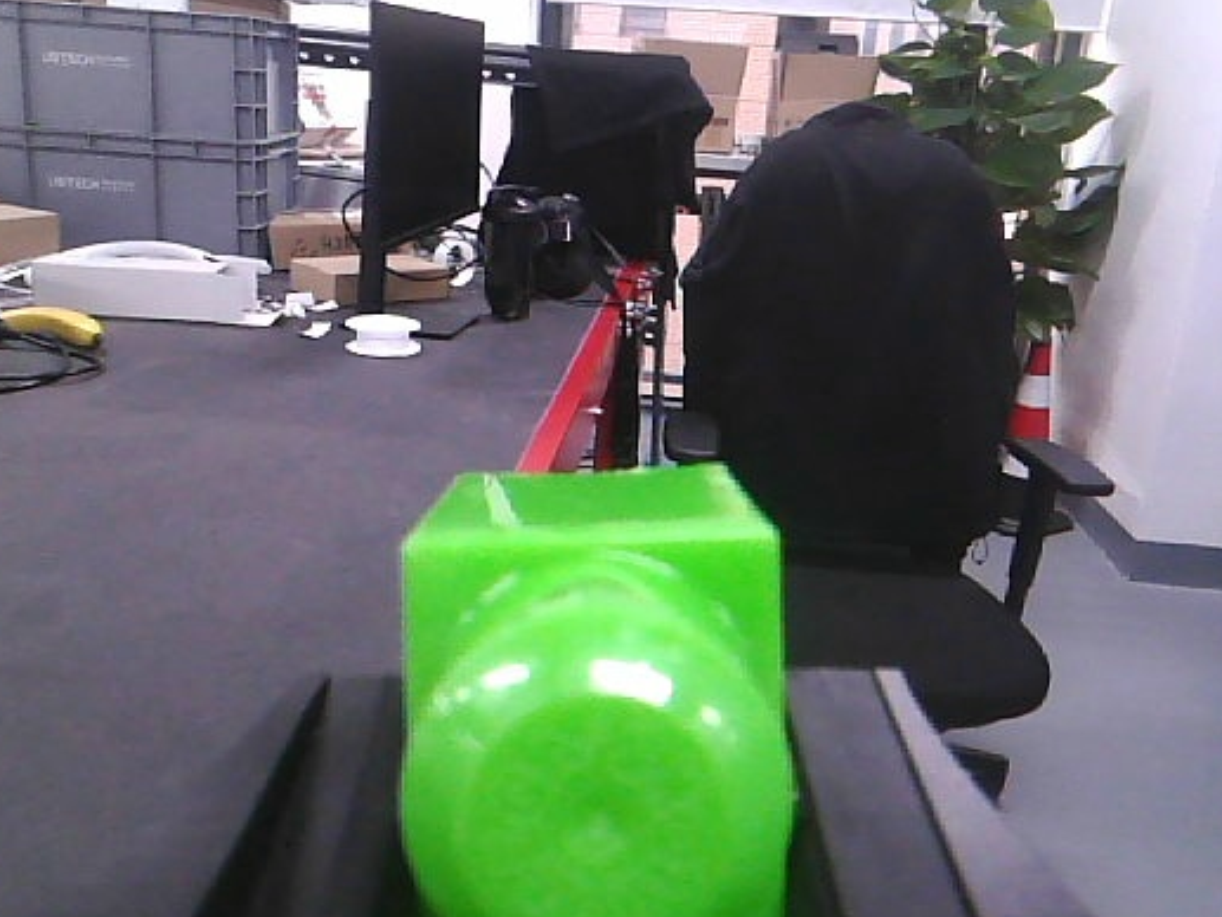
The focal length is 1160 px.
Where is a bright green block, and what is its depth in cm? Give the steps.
Location: (599, 795)
Edges: (407, 751), (785, 751)
Size in the image = 785 - 407 = 378 px
Physical size ~ 2.7 cm
Distance from the camera = focal length * physical size / size in the image = 1160 * 2.7 / 378 = 8.3 cm
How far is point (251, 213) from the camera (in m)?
2.020
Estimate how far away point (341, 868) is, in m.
0.087
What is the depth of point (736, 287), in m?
1.846
